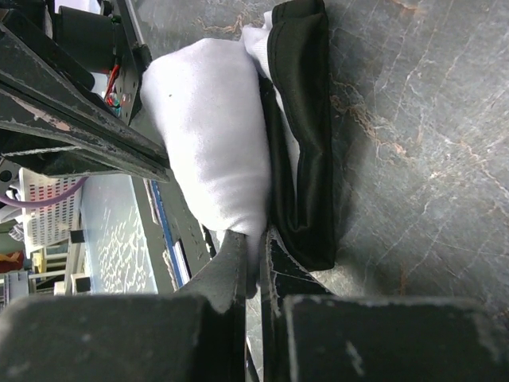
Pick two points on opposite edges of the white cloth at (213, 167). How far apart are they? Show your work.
True size ≈ 3.9 cm
Edge pixels: (178, 183), (267, 145)
Size in pixels = √((267 − 178)² + (183 − 145)²) = 97 px
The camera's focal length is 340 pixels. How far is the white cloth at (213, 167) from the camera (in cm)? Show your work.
Depth = focal length × true size / size in pixels = 340 × 3.9 / 97 = 13.7 cm
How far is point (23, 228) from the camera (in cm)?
70.2
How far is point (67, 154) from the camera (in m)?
0.17
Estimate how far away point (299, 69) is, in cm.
12.1
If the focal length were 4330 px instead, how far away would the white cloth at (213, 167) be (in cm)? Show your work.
Depth = focal length × true size / size in pixels = 4330 × 3.9 / 97 = 174.1 cm
